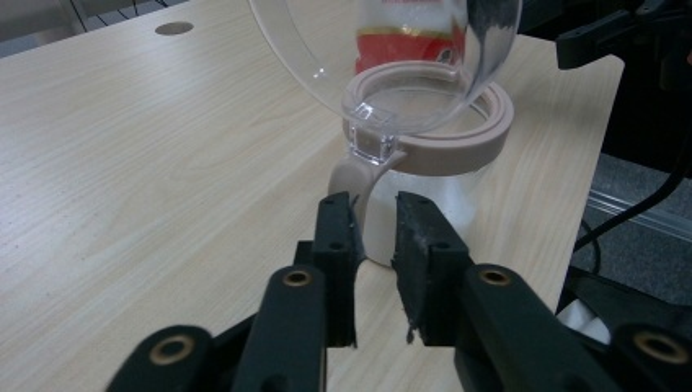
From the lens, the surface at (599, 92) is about 36.6 centimetres away.
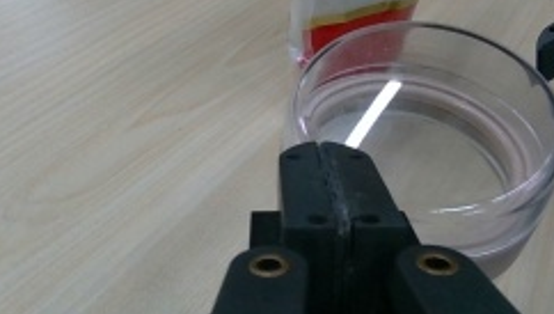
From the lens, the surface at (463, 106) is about 16.9 centimetres away.
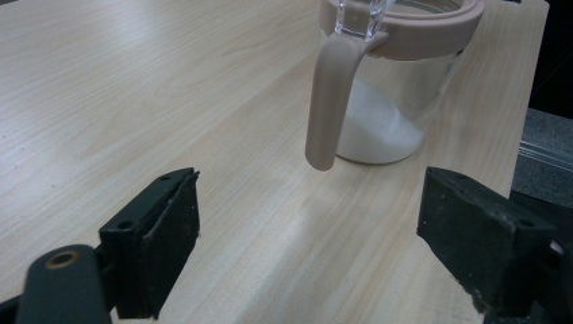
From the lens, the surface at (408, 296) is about 13.9 centimetres away.
